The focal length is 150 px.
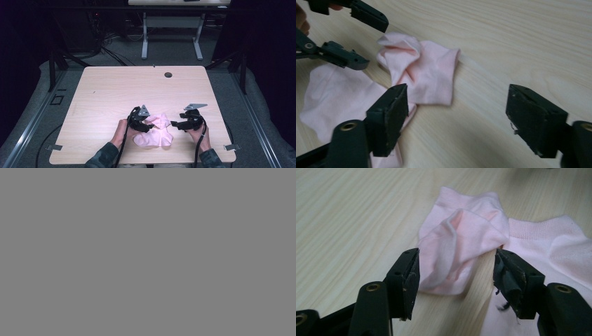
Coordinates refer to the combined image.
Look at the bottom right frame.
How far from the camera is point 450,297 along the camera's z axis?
0.425 ft

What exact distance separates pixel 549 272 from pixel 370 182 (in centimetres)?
22.1

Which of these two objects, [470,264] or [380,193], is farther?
[380,193]

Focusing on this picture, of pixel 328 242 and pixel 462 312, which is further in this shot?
pixel 328 242

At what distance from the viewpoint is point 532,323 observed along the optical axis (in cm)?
11.9

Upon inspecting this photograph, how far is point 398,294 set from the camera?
68 mm

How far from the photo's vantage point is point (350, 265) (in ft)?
0.47

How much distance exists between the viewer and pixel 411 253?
8.6 centimetres

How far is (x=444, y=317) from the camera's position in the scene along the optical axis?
12.3cm

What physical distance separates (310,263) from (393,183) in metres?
0.12

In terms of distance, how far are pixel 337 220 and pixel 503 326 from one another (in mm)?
195

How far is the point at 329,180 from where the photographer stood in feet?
0.63

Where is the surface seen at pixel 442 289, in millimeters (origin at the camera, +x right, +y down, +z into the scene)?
(-1, 31, 125)

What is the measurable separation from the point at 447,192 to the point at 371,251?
105mm

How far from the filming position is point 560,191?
0.18 meters

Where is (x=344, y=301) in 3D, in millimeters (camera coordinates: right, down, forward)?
(-86, 43, 130)

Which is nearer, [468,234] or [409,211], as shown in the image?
[468,234]
